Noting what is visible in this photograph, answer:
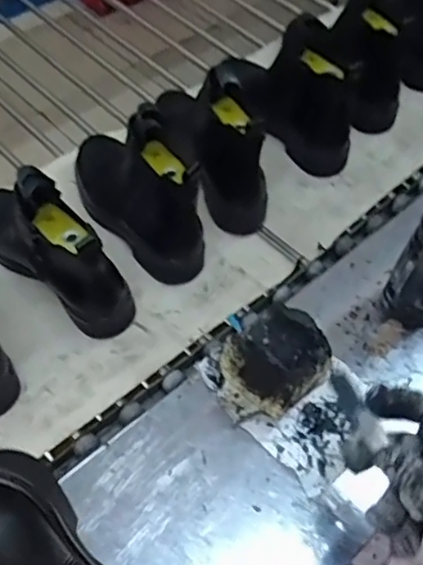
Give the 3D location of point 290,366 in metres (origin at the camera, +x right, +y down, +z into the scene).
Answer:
(0.071, 0.076, 0.522)

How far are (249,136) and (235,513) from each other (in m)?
0.387

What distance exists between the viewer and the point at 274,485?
53.1 cm

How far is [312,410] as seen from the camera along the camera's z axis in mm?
573

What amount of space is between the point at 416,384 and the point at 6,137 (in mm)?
638

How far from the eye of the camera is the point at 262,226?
0.753m

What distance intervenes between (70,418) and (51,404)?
2.6cm

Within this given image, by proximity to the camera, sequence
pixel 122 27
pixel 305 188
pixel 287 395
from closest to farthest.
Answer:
pixel 287 395, pixel 305 188, pixel 122 27

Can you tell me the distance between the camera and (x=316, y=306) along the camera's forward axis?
2.120 ft

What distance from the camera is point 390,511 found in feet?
1.382

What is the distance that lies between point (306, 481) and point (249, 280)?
0.863 feet

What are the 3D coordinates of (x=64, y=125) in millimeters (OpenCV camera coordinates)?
(-212, -222, 874)

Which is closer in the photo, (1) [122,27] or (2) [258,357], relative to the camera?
(2) [258,357]

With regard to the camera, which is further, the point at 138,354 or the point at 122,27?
the point at 122,27

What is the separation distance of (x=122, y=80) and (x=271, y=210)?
0.346 metres

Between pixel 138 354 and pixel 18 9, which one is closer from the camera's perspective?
pixel 138 354

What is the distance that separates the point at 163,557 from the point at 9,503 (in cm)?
19.2

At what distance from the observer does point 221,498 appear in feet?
1.708

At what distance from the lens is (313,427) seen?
0.561 m

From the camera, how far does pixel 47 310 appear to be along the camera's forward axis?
677mm

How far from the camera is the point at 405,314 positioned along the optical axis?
0.636 m

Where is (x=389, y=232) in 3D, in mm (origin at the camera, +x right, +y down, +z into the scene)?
(214, -59, 716)

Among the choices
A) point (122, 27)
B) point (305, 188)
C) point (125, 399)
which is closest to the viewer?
point (125, 399)
